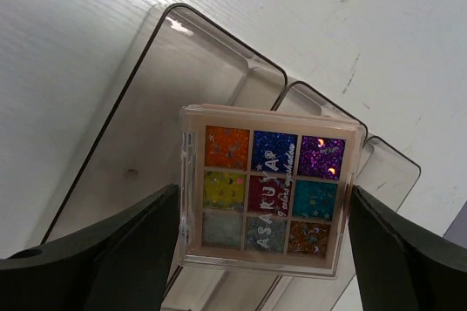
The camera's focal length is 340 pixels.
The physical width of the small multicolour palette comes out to 7 cm.
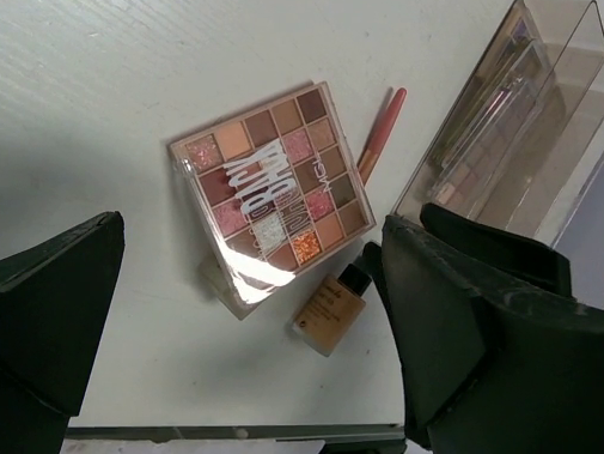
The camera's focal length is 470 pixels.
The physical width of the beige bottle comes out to 4 cm.
